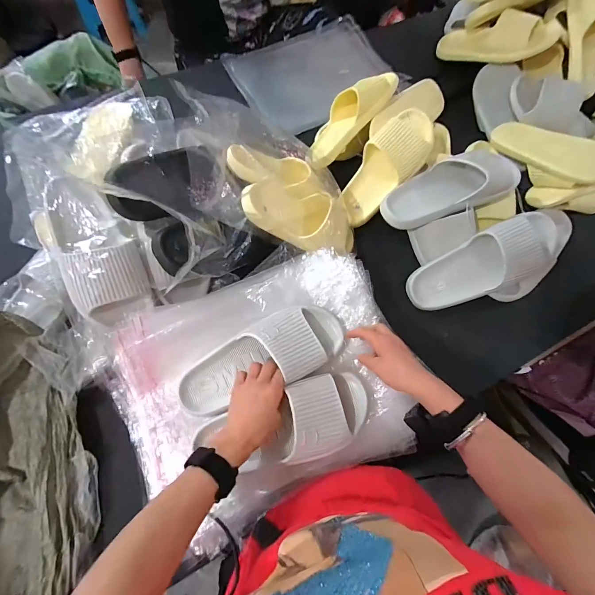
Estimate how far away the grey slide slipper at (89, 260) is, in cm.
50.1
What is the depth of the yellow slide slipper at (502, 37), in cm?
77.2
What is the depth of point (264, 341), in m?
0.446
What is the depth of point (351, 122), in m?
0.631
